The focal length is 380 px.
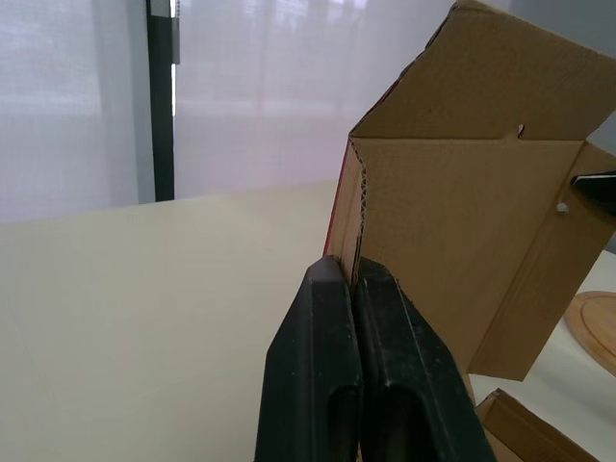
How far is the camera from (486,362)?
288 mm

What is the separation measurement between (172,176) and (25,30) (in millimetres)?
284

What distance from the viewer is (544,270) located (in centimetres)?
24.0

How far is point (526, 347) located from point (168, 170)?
60.9 cm

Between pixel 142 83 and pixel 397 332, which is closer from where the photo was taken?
pixel 397 332

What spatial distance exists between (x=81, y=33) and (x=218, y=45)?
204 mm

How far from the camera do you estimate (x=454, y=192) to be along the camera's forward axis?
0.476 feet

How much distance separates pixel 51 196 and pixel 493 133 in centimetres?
65.9

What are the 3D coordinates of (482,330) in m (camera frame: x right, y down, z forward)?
(0.123, 0.071, 0.267)

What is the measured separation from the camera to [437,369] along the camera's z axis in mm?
60

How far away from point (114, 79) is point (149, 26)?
0.10 meters

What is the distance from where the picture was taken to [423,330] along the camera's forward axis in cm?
6.6

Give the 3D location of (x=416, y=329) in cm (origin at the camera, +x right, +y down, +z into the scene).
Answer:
(1.9, 1.7, 6.6)

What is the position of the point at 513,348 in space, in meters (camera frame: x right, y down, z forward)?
(0.151, 0.087, 0.277)

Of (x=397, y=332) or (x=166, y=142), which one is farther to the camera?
(x=166, y=142)

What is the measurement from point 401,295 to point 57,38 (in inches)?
24.98

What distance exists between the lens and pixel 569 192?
21.1cm

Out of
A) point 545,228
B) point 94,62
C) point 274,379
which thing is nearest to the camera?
point 274,379

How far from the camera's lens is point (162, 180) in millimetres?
680

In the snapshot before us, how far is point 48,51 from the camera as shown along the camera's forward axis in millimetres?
514

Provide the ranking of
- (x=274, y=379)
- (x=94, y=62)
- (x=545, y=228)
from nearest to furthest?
(x=274, y=379) < (x=545, y=228) < (x=94, y=62)

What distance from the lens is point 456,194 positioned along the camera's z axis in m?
0.15
